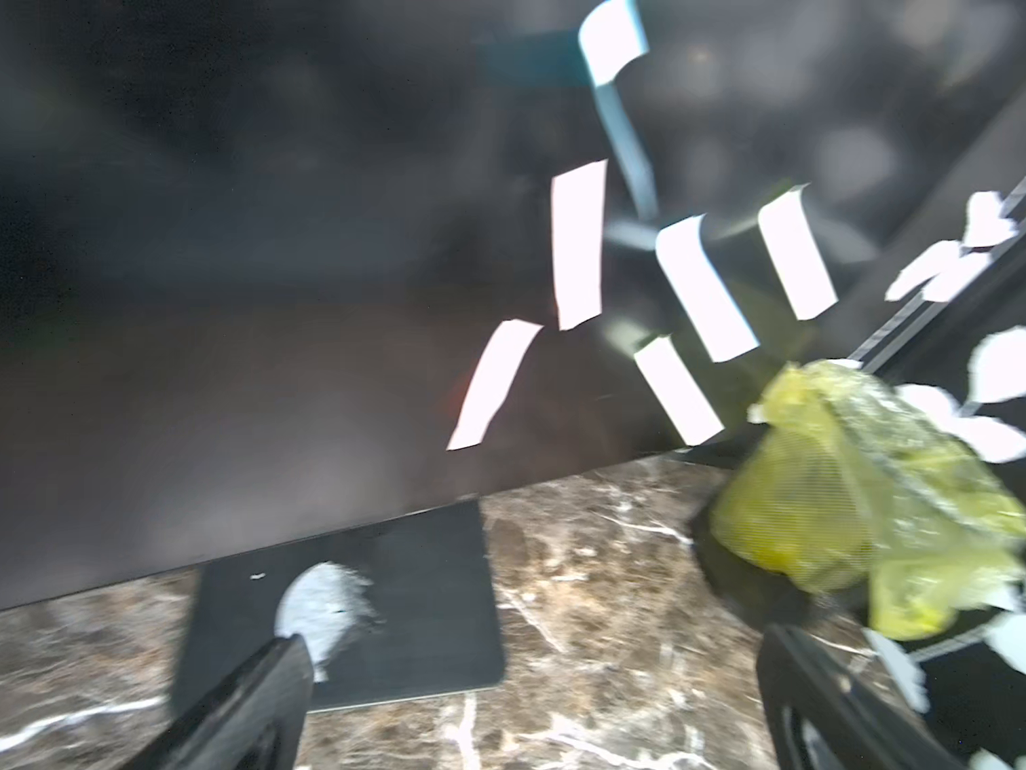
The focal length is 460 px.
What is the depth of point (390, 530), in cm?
46.0
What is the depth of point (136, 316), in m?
0.15
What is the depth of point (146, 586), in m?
0.35
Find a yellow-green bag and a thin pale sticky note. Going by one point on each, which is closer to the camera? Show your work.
Yellow-green bag: pixel (858, 496), depth ≈ 44.4 cm
Thin pale sticky note: pixel (510, 341), depth ≈ 23.1 cm
Compare the depths: 23.1 < 44.4
Answer: thin pale sticky note
